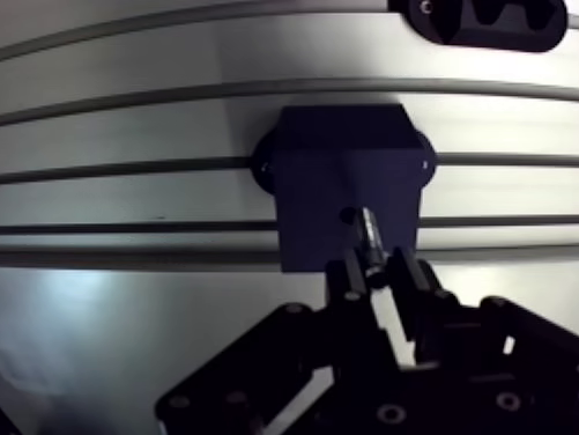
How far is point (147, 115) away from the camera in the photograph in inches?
10.83

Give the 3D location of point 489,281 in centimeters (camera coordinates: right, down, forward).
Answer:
(15.6, 5.0, 32.0)

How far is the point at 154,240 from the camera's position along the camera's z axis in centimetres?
33.1

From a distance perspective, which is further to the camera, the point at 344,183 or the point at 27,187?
the point at 27,187

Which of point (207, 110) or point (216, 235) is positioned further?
point (216, 235)

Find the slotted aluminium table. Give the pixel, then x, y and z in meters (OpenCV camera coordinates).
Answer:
(99,314), at (-0.171, 0.086, 0.367)

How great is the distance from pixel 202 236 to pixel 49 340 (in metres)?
0.227

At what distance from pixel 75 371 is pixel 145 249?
20.6 cm

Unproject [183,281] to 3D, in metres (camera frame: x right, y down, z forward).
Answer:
(-0.083, 0.050, 0.337)

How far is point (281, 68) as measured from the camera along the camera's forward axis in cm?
25.5

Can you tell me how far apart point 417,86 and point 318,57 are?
64mm

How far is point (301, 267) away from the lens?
0.243 meters

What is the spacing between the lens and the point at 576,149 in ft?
0.868

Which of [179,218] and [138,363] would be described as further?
[138,363]

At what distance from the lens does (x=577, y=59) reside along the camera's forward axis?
9.11 inches

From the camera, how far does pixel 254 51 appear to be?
25.0 centimetres

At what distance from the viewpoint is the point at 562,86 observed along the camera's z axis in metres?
0.243

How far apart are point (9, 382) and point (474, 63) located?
0.600 metres
